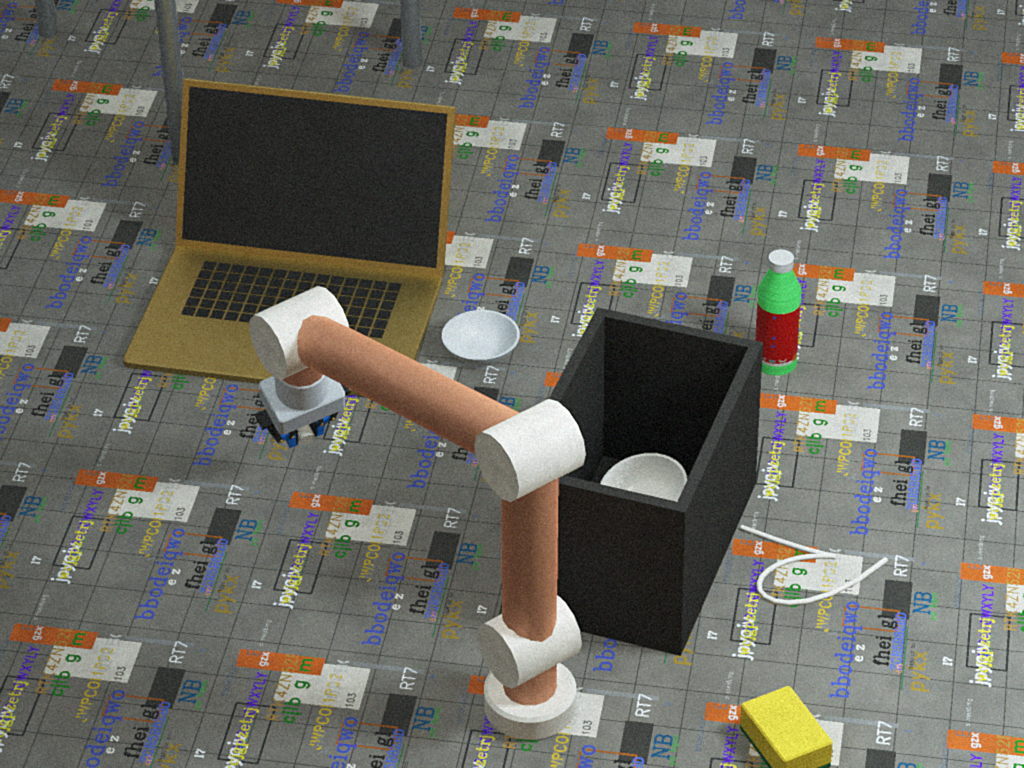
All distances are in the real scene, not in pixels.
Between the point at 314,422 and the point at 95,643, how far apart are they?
0.36 metres

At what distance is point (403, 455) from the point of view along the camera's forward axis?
11.661 ft

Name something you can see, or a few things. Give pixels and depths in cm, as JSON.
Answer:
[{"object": "bottle", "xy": [779, 315], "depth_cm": 359.3}, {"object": "bowl", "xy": [480, 336], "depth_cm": 371.6}]

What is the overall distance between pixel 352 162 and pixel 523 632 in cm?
89.0

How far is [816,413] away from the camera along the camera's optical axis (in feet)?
11.81

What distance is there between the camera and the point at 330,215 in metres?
3.81

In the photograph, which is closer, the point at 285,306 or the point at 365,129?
the point at 285,306

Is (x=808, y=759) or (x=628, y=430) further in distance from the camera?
(x=628, y=430)

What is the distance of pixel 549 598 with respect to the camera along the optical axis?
3095 mm

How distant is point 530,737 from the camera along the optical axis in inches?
125.70

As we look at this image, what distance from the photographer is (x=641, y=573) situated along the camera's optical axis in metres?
3.23

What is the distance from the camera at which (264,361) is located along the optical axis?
325.4 cm

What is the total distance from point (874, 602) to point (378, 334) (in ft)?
2.46

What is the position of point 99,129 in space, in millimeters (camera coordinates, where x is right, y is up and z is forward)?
(-571, 353, 4077)

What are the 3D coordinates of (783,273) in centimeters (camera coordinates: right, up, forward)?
(32.9, 13.4, 356.9)

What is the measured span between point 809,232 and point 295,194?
0.68 metres

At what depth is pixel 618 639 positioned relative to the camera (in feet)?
10.86

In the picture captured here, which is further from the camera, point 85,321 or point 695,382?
point 85,321
